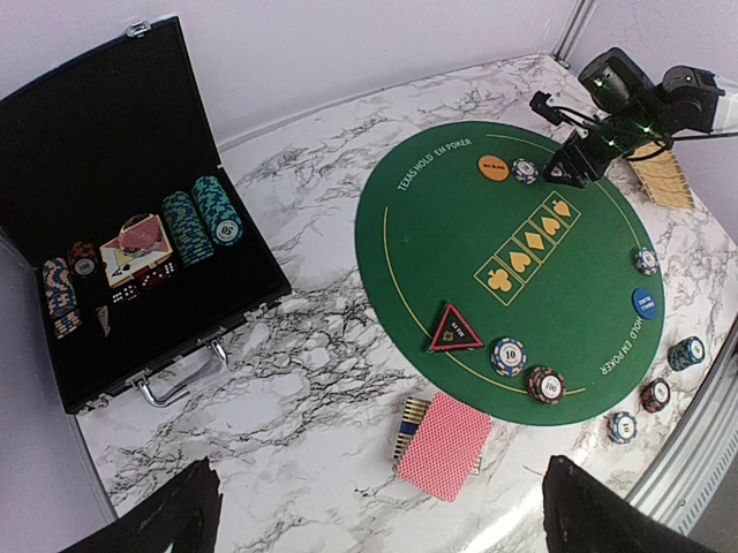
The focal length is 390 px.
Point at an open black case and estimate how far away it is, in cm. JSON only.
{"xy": [117, 229], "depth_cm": 41.3}
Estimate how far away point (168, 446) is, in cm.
34.7
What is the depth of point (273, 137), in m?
0.541
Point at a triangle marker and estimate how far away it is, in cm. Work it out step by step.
Position in the image: (453, 331)
Endpoints: (456, 310), (456, 349)
Apparent size = 349 - 310 = 39 px
Actual size ≈ 4.5 cm
Depth = focal length × actual size / apparent size = 390 × 4.5 / 39 = 45.0 cm
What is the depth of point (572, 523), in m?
0.075
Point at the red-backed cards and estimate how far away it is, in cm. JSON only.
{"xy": [444, 448], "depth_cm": 34.4}
